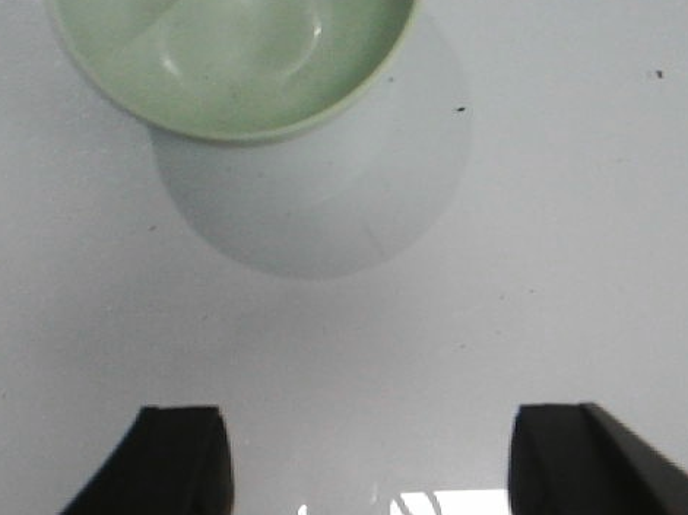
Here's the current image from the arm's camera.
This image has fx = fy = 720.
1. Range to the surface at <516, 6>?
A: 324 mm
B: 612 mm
A
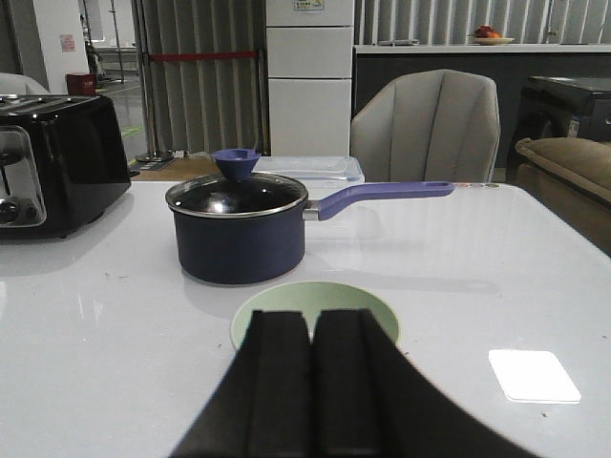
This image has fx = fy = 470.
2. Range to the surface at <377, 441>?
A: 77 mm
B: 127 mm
A
